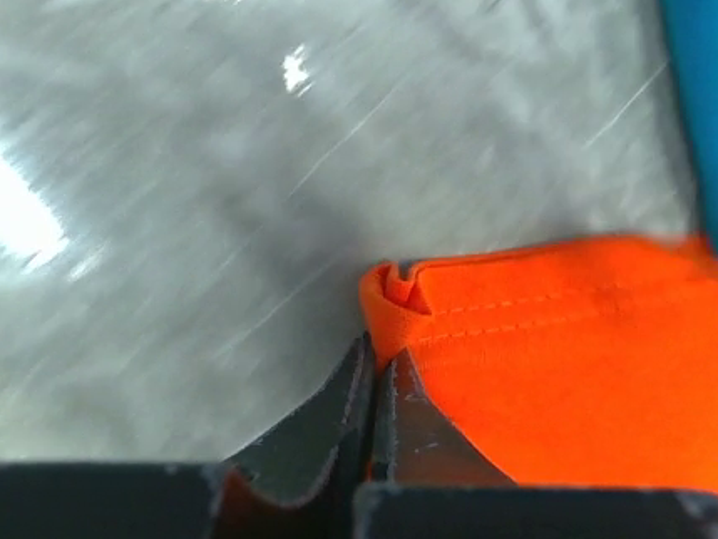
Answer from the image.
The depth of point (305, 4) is 13.3 cm.
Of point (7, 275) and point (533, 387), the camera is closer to point (7, 275).
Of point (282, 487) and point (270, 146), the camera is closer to point (282, 487).
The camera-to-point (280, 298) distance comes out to 15.0 cm.
